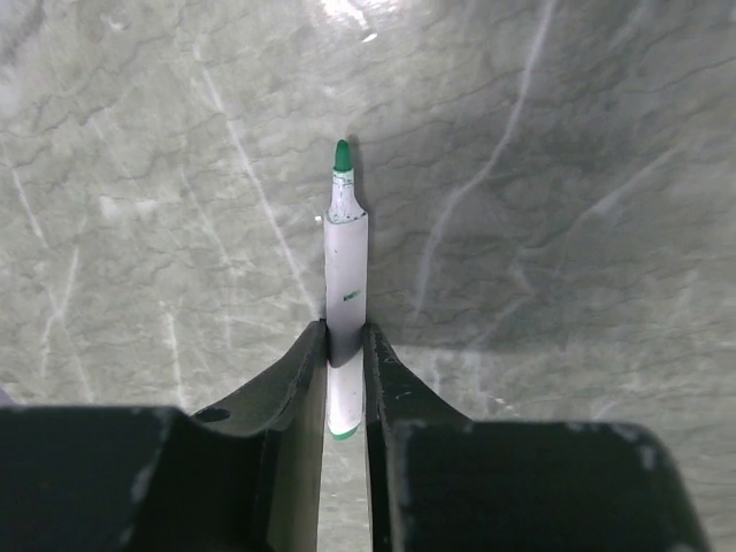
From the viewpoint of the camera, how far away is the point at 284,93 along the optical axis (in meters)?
0.116

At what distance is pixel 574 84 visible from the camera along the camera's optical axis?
99 mm

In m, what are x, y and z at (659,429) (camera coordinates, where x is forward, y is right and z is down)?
(0.147, 0.096, 0.050)

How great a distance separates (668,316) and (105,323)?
0.200 m

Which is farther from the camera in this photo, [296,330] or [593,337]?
[296,330]

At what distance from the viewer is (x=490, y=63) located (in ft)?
0.332

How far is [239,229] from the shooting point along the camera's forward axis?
14.2cm

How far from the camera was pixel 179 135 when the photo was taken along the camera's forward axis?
0.423 ft

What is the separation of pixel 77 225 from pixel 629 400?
19.6 centimetres

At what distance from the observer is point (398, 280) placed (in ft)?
0.454

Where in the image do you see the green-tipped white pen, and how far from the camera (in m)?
[345, 259], 0.131 m

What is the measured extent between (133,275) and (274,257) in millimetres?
59

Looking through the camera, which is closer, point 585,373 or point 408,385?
point 408,385

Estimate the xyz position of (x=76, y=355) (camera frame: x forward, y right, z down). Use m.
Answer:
(0.201, -0.131, 0.035)

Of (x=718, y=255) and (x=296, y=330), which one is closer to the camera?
(x=718, y=255)

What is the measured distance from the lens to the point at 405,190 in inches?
4.81

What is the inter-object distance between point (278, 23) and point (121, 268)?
106 mm

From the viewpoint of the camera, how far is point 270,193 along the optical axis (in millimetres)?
133
